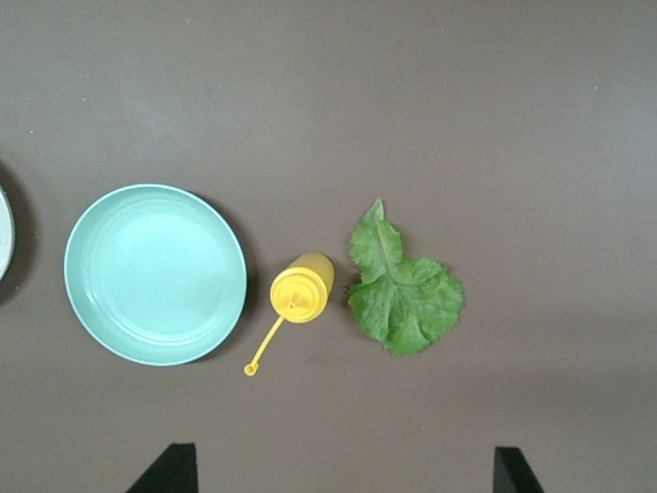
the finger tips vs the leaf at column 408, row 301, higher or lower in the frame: lower
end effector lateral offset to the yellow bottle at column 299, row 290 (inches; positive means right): -2.1
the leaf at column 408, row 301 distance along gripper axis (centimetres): 39.1
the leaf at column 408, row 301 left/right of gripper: right
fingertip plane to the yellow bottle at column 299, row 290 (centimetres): 25.1
